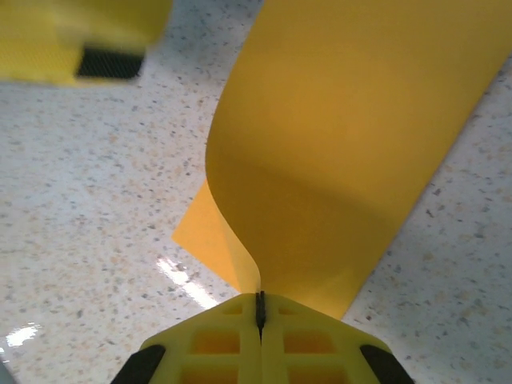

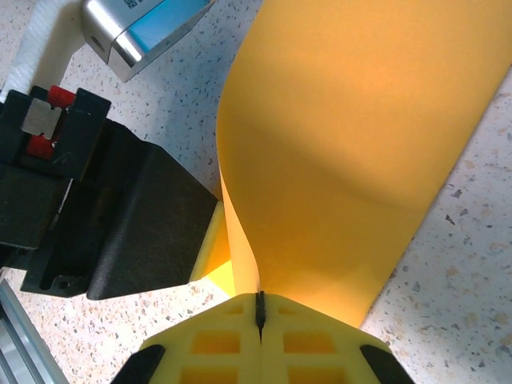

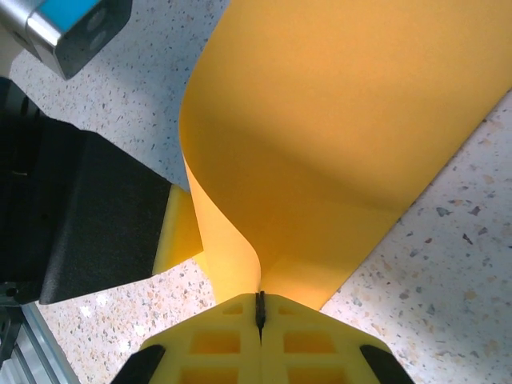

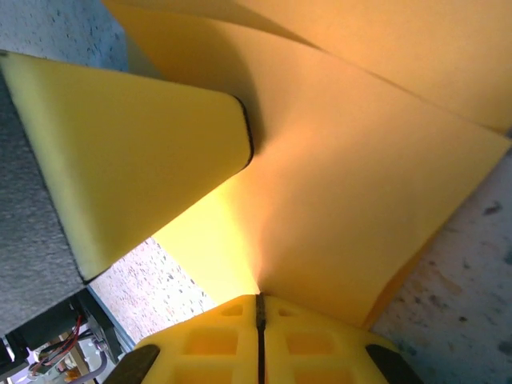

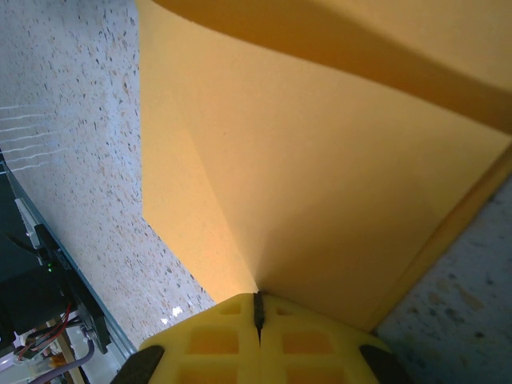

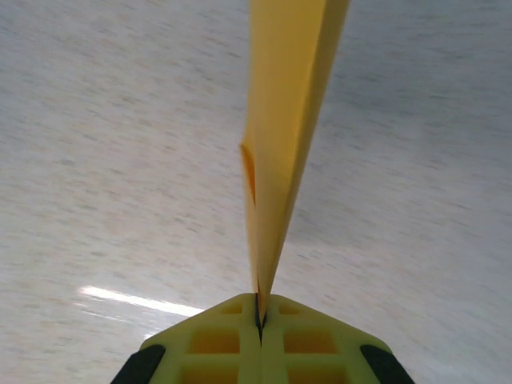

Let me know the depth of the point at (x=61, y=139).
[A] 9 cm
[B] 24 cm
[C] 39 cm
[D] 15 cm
[B] 24 cm
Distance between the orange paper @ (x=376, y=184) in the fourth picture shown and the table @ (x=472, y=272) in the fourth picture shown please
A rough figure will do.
2 cm
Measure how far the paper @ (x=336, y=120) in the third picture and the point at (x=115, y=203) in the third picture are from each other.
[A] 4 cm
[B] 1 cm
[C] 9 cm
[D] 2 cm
[C] 9 cm
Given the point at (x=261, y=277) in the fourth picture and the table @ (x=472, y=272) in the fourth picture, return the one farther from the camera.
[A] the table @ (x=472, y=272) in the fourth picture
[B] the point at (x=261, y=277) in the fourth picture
[B] the point at (x=261, y=277) in the fourth picture
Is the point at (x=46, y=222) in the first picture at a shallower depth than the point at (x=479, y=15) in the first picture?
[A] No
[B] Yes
[A] No
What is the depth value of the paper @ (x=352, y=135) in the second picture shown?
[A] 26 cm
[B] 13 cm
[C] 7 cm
[B] 13 cm
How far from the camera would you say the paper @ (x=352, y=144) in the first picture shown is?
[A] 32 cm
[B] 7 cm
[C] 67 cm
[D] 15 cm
[D] 15 cm
